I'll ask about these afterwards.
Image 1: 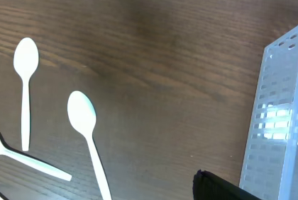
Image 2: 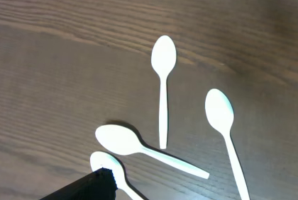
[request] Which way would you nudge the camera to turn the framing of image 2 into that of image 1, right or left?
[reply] Right
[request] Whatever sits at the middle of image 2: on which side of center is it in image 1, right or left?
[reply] Left
